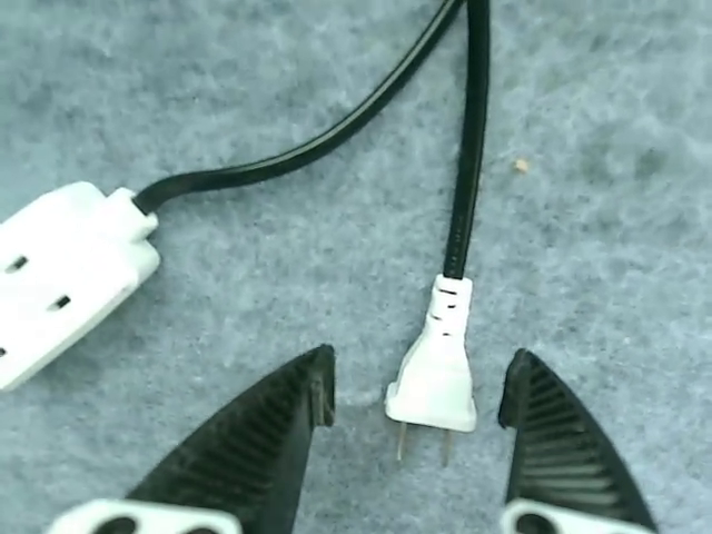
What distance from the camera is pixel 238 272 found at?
5.11 inches

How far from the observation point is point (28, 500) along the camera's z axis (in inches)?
6.16

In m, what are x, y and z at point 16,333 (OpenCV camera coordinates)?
(-0.081, 0.015, 0.116)

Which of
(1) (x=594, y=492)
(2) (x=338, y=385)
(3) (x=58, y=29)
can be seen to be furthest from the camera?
(2) (x=338, y=385)

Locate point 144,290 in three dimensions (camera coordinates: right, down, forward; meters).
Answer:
(-0.059, 0.006, 0.132)

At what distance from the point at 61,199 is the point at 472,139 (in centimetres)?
9.2

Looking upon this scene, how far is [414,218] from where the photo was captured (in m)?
0.123

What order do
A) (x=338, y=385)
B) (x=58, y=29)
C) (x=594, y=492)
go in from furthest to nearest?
1. (x=338, y=385)
2. (x=58, y=29)
3. (x=594, y=492)

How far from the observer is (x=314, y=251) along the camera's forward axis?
127 mm

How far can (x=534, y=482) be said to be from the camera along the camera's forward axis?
83 millimetres

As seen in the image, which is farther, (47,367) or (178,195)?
(47,367)

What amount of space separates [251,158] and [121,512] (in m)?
0.078

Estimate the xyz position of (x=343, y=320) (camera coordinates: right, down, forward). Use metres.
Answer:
(-0.007, 0.014, 0.133)

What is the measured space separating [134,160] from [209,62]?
3.0 centimetres

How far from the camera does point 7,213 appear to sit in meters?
0.126

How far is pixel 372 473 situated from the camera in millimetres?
150

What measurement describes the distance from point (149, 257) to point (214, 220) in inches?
0.69

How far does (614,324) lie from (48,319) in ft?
0.450

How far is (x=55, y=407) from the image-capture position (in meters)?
0.145

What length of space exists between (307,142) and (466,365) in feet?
0.224

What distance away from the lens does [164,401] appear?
0.144 meters

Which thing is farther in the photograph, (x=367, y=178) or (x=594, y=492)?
(x=367, y=178)

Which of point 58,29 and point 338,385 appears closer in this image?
point 58,29
